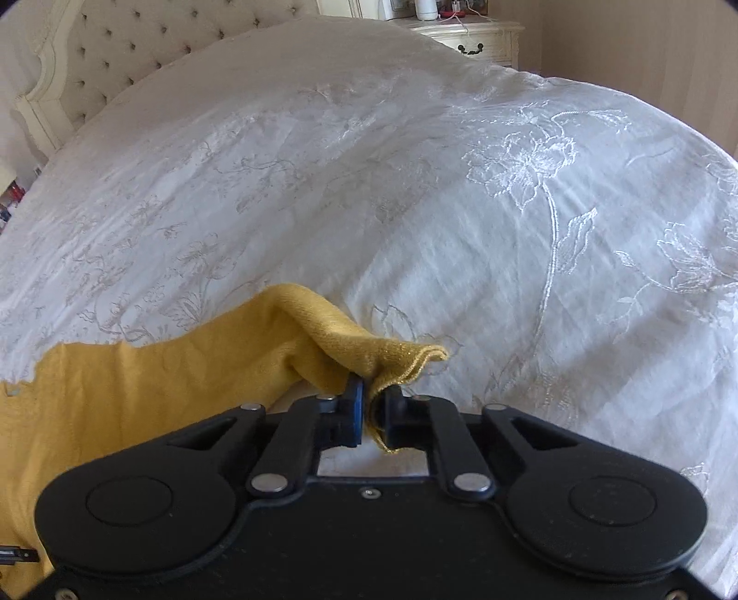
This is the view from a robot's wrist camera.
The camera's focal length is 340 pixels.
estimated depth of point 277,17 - 41.2 inches
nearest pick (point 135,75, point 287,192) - point 287,192
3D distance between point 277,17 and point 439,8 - 27.3 inches
